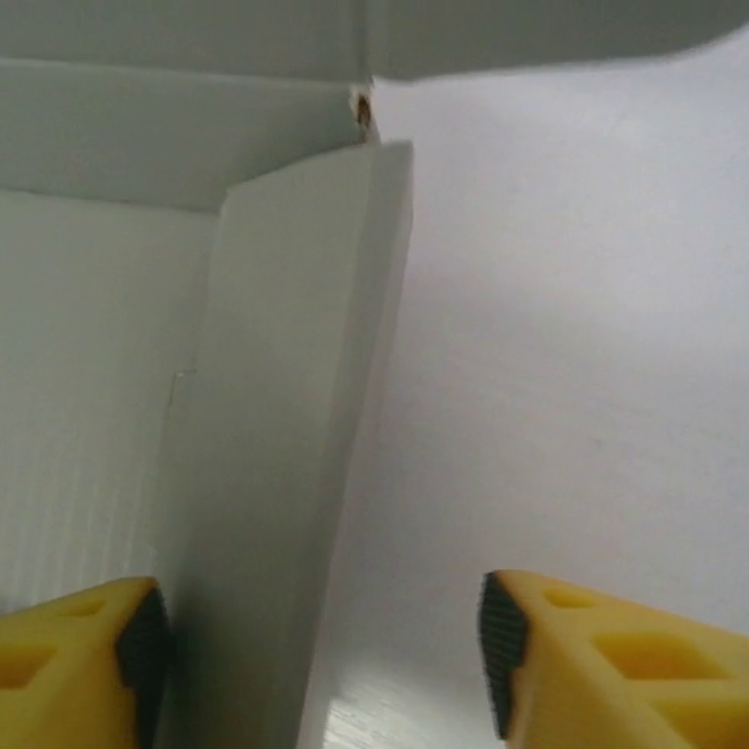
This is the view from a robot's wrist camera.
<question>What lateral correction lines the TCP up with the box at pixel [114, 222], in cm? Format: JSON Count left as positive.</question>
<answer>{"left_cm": 4.9}</answer>
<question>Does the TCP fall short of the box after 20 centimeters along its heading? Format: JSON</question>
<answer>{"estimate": false}</answer>
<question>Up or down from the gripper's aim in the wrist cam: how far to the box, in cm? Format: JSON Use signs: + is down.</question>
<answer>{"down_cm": -4.3}</answer>
